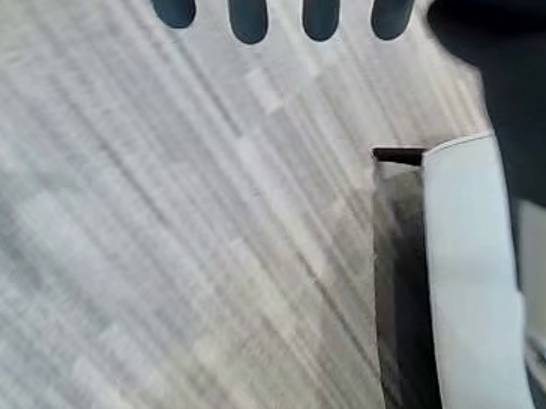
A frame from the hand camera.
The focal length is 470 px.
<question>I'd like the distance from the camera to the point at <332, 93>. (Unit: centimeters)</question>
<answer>The depth is 91.0 cm.</answer>
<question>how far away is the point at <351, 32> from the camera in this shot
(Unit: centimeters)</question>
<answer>Somewhere near 98.5 cm.</answer>
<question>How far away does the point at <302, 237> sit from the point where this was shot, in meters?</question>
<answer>The depth is 0.806 m.</answer>
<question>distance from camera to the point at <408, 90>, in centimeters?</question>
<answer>110.2 cm from the camera.</answer>
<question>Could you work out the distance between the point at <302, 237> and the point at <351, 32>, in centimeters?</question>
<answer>Somewhere around 47.7 cm.</answer>
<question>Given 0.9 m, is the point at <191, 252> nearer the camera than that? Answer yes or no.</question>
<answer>Yes.</answer>
